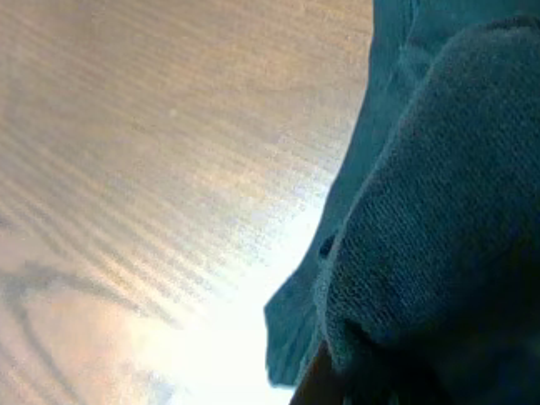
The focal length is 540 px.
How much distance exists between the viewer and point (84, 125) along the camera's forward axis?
296mm

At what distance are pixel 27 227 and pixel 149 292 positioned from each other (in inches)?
3.51

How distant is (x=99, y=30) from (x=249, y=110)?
3.82 inches

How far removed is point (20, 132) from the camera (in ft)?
1.055

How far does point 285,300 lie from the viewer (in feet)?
0.790

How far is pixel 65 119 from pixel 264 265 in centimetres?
13.7

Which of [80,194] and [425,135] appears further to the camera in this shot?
[80,194]

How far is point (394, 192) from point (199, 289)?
0.641ft

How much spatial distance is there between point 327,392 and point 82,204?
252 mm

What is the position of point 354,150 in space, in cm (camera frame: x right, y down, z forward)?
(3.4, -2.1, 21.5)

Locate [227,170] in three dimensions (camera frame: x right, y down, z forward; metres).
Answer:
(-0.018, -0.015, 0.253)

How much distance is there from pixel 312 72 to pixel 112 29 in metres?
0.113

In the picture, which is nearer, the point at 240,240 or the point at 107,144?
the point at 240,240

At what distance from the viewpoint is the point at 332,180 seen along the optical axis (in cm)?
22.6

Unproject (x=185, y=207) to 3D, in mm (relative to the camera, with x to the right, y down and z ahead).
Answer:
(-38, 2, 268)

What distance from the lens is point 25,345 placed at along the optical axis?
0.337m

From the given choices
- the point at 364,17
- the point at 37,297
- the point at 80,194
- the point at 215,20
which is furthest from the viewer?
the point at 37,297

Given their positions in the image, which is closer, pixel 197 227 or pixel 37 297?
pixel 197 227

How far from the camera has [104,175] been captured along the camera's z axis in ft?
0.962

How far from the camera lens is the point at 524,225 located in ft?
0.285

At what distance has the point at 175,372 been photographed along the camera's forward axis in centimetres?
28.3

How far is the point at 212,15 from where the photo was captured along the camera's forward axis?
249 millimetres

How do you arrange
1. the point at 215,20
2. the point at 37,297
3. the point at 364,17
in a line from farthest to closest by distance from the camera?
the point at 37,297 → the point at 215,20 → the point at 364,17
